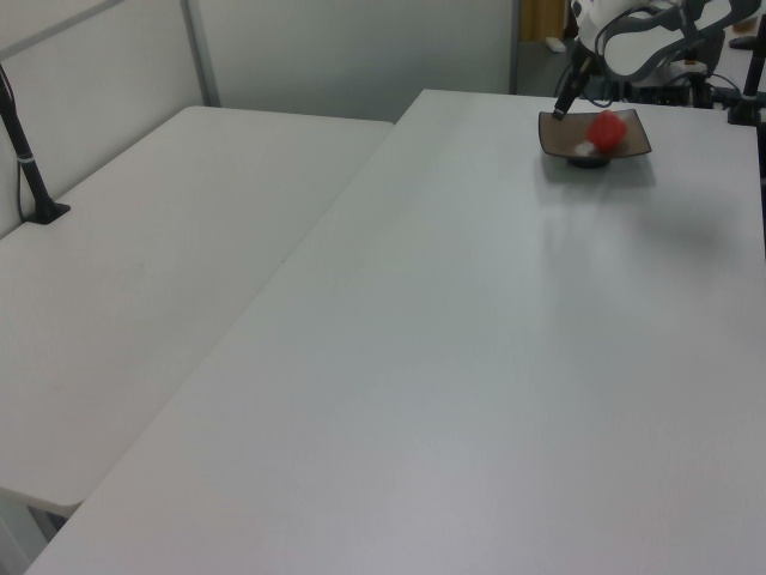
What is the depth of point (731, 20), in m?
1.019
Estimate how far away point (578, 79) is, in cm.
135.5
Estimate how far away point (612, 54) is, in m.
1.152
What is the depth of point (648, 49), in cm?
111.2
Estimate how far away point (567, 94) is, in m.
1.350
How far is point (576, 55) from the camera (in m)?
1.328
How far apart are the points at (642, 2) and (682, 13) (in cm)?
14.6
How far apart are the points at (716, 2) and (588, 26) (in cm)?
27.7
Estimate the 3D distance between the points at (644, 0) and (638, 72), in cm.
13.2
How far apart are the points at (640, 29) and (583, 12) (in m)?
0.202
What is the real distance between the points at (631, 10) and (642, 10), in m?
0.040
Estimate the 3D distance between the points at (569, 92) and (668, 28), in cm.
28.3
